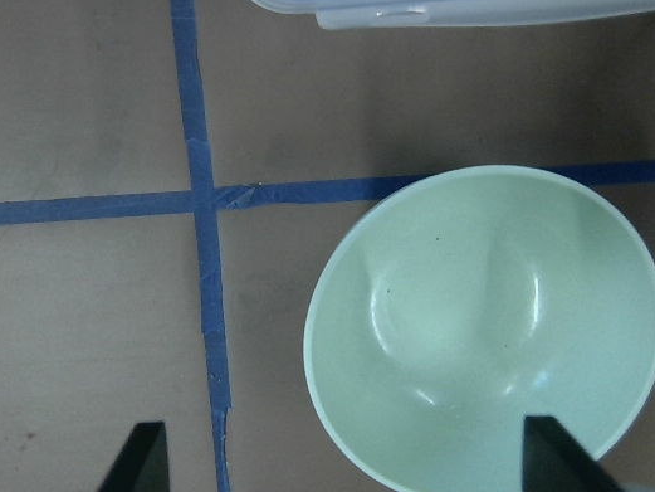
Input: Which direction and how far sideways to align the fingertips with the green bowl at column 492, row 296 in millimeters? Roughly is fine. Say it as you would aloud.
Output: seventy-four millimetres right
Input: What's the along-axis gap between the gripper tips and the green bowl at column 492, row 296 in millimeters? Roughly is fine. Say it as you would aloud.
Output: one hundred five millimetres
